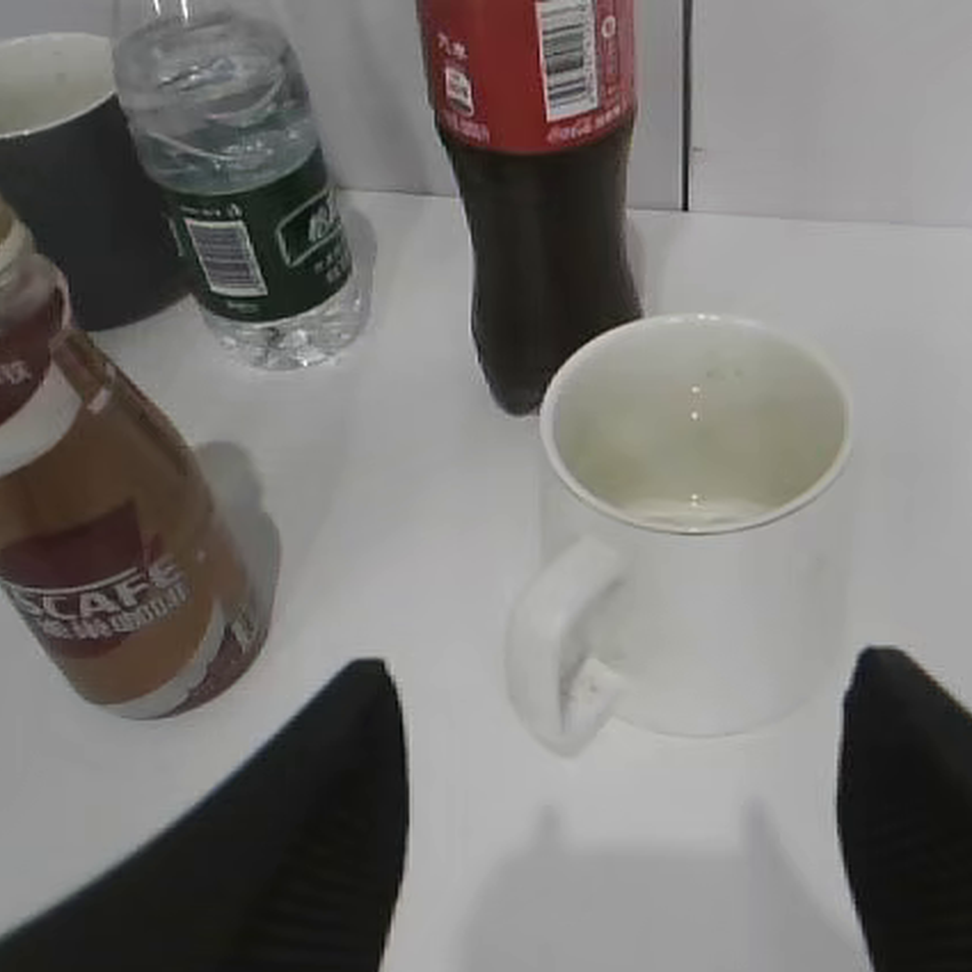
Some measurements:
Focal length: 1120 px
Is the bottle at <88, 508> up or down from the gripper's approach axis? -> down
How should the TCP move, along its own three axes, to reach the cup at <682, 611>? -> 15 millimeters right; 61 millimeters down; 134 millimeters forward
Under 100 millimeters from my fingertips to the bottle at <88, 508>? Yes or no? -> no
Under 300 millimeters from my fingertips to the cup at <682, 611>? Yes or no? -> yes
